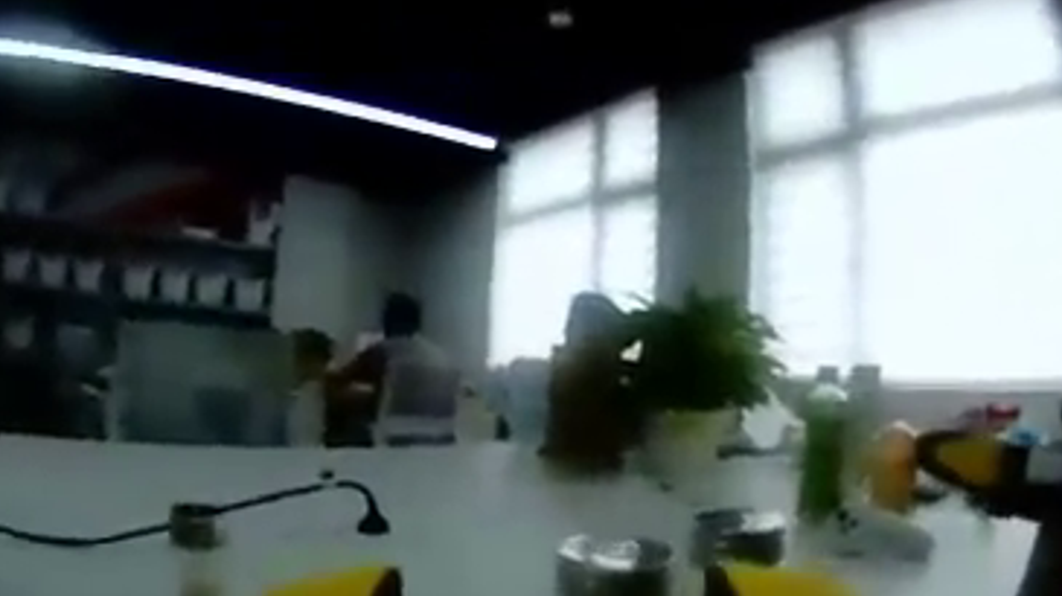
### Can you tell how far the dark metal cap at (603,574) is from the camera? Use a full sentence.
Looking through the camera, the dark metal cap at (603,574) is about 237 millimetres away.

### Quick one: depth of the potted plant at (705,367)? Use a full sentence.
In this image, the depth of the potted plant at (705,367) is roughly 1123 millimetres.

### Determine whether the potted plant at (705,367) is narrower than 200 millimetres.
no

### Distance between the potted plant at (705,367) and the dark metal cap at (603,574) please
Use a full sentence.
The distance from the potted plant at (705,367) to the dark metal cap at (603,574) is 923 millimetres.

